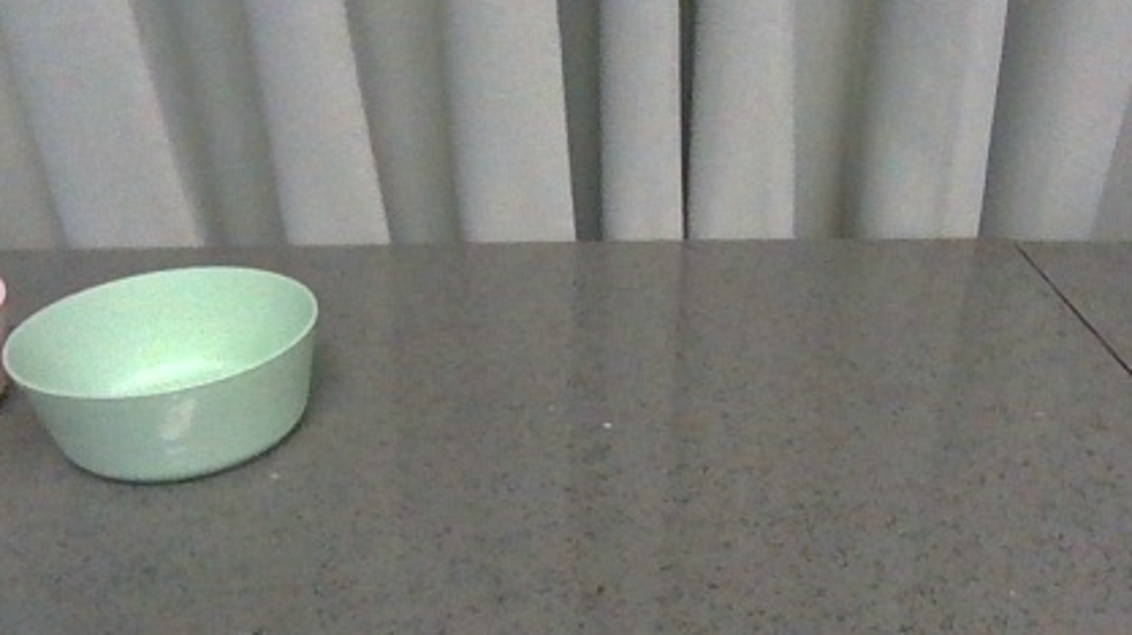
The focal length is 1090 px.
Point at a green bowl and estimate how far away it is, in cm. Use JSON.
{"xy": [134, 354], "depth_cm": 47.8}
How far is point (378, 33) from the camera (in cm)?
61.3
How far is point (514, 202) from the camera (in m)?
0.638
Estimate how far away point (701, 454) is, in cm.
42.9
